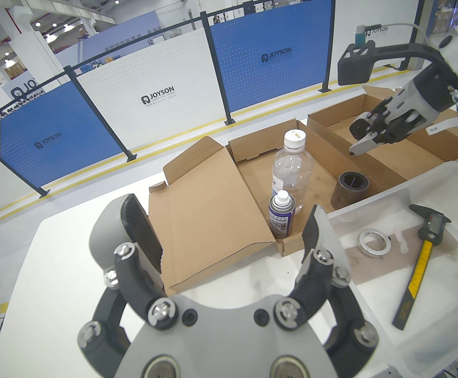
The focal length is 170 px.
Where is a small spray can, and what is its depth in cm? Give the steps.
Position in the image: (282, 215)
Edges: (269, 214), (295, 214)
Size in pixels = 295 − 269 = 26 px
Real size ≈ 4.2 cm
Distance = focal length × real size ÷ size in pixels = 170 × 4.2 ÷ 26 = 27.5 cm
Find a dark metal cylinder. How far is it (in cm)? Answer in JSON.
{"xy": [349, 190], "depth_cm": 30.1}
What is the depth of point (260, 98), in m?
2.33
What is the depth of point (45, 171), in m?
2.23
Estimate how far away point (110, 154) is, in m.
2.33
